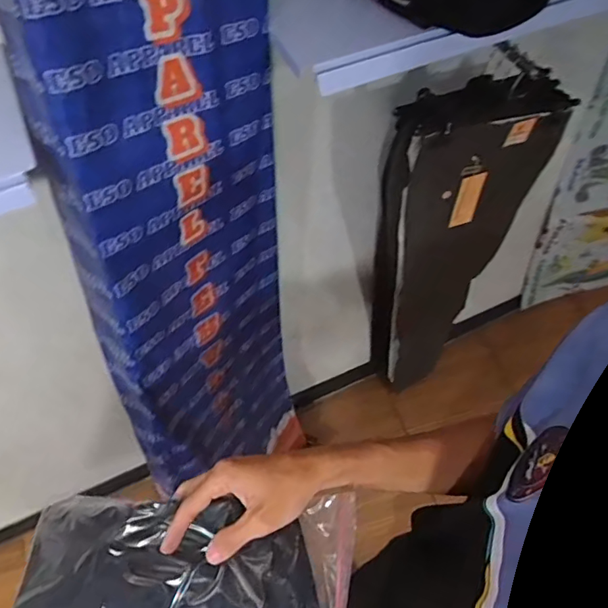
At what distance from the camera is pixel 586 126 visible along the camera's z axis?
1.359m

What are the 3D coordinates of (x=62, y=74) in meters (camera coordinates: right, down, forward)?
(-0.264, -0.251, 0.558)

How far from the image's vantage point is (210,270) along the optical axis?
0.922m

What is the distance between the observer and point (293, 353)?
1.590 metres

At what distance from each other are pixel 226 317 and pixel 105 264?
364 mm

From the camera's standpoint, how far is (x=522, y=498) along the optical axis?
0.309 m

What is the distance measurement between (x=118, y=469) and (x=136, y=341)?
2.386 ft

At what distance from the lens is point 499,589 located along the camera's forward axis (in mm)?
300

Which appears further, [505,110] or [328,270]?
[328,270]

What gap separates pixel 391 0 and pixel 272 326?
0.713 metres

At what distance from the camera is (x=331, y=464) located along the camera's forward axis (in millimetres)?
477

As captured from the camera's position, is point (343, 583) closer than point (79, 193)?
Yes

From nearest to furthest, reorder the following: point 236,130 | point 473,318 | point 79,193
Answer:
1. point 79,193
2. point 236,130
3. point 473,318

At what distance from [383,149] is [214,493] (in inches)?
29.71

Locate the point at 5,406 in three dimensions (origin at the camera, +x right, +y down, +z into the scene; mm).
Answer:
(-707, 244, 1210)

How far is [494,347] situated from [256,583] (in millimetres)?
1482

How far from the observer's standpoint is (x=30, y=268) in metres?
1.066

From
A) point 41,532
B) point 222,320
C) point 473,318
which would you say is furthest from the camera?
point 473,318

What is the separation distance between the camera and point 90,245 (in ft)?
2.302

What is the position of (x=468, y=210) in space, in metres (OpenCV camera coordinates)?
(0.334, -0.191, 1.039)

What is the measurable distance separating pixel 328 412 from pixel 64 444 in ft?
2.545

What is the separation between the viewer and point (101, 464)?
1367 mm
